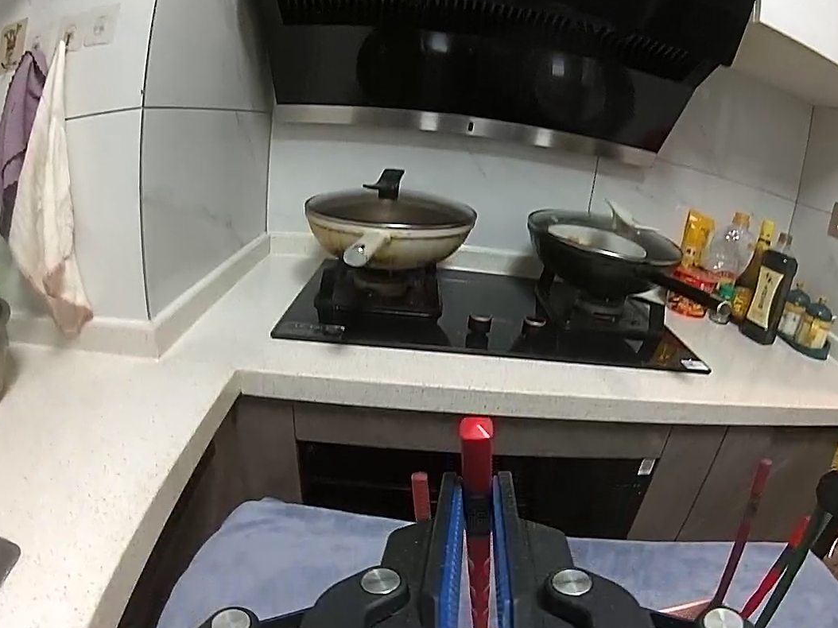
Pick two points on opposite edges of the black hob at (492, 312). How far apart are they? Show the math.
Physical size ≈ 72.3 cm
Edges: (296, 295), (666, 327)
Size in pixels = sqrt((666 - 296)^2 + (327 - 295)^2) = 371 px
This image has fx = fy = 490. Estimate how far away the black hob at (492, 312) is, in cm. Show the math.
Depth = focal length * physical size / size in pixels = 490 * 72.3 / 371 = 95.5 cm
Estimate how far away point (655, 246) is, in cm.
89.7
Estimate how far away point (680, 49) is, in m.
0.719
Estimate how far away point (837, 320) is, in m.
1.034
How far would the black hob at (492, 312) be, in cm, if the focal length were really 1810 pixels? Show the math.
Depth = focal length * physical size / size in pixels = 1810 * 72.3 / 371 = 352.7 cm
